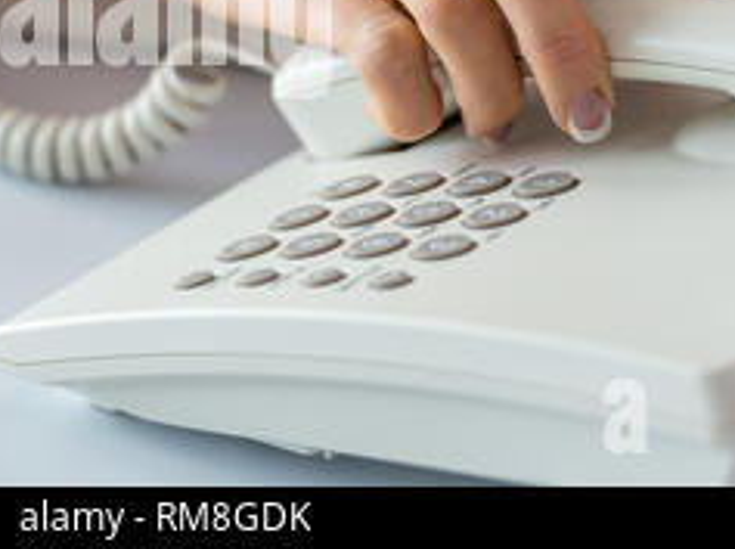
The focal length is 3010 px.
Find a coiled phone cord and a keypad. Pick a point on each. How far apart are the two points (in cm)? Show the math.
Coiled phone cord: at (35, 131), depth ~ 72.9 cm
Keypad: at (383, 231), depth ~ 63.6 cm
Gap in the image plane ~ 8.0 cm
Depth gap = 72.9 - 63.6 = 9.3 cm
Total distance = sqrt(gap in the image plane**2 + depth gap**2) = sqrt(8.0**2 + 9.3**2) = 12.3 cm
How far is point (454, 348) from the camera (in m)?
0.589
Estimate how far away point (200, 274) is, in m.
0.637
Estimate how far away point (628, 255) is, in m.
0.602
